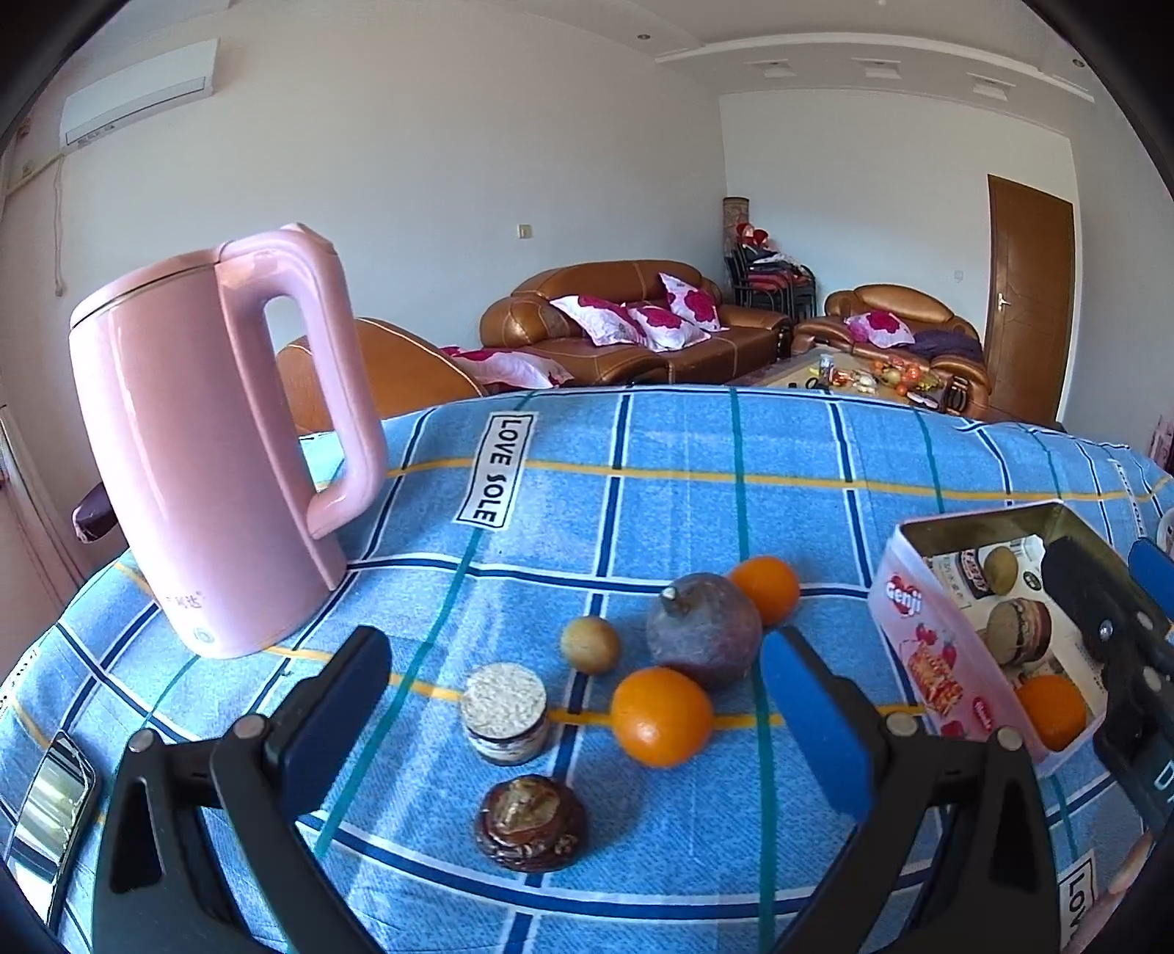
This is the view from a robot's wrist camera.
the yellow-green fruit at [588, 643] measured width - 25 mm
closer one (the blue checked cloth, the purple-brown fruit at [703, 627]) - the purple-brown fruit
the yellow-green fruit at [588, 643] distance from the purple-brown fruit at [703, 627] - 49 mm
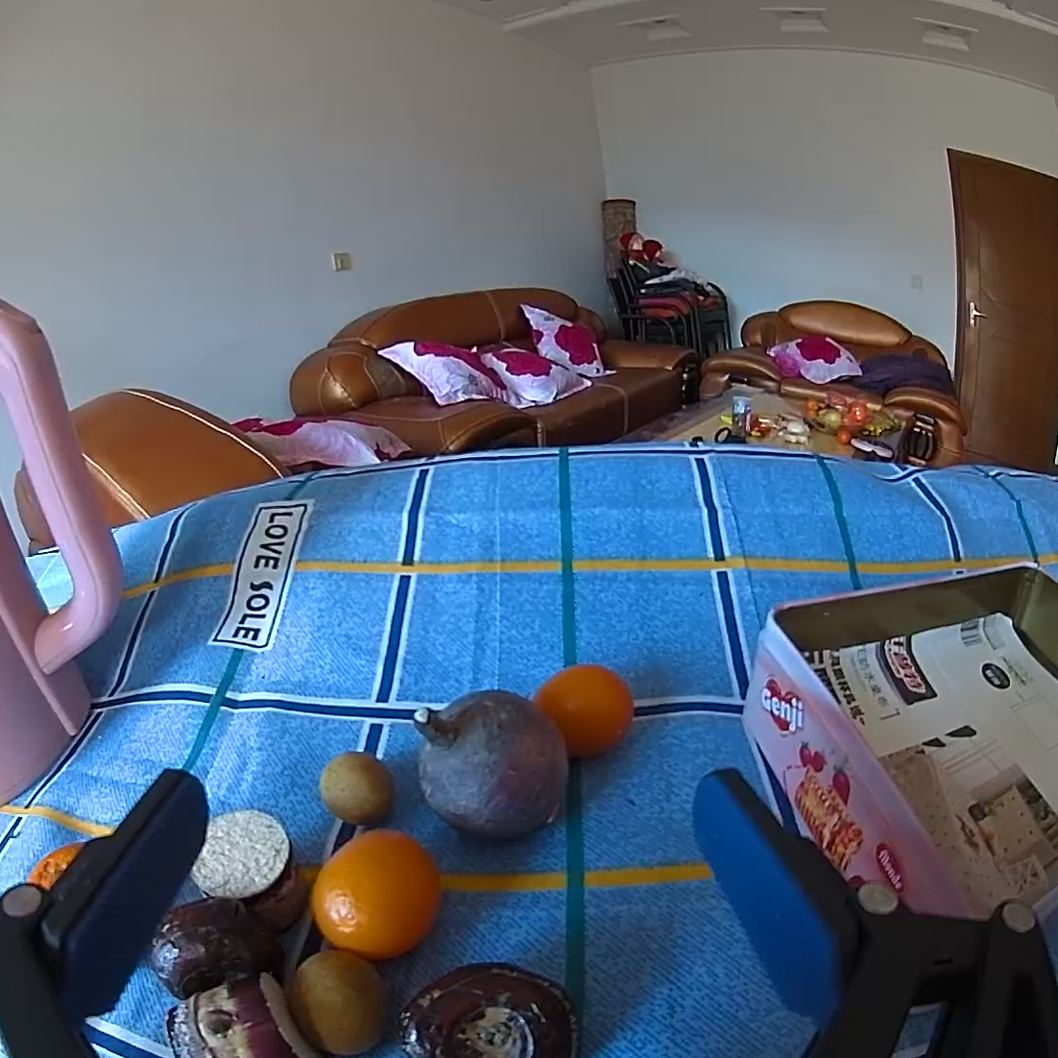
the large purple fruit measured width - 45 mm
closer one (the orange at [376, 892], the large purple fruit) - the orange
the large purple fruit at [493, 757] distance from the pink tin box at [867, 766] - 109 mm
